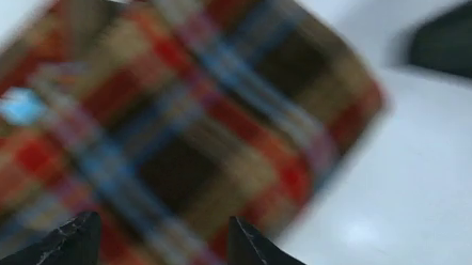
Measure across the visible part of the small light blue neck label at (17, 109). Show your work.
Physical size ≈ 2.7 cm
Edges: (6, 121), (34, 92)
Size in pixels = √((34 − 6)² + (121 − 92)²) = 40 px
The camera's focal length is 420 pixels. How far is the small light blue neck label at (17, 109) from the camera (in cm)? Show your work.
Depth = focal length × physical size / size in pixels = 420 × 2.7 / 40 = 28.4 cm
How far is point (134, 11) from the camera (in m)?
0.279
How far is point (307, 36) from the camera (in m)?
0.300
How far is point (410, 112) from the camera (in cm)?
35.3
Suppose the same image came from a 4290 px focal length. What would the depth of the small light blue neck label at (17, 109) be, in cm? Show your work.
Depth = focal length × physical size / size in pixels = 4290 × 2.7 / 40 = 289.6 cm
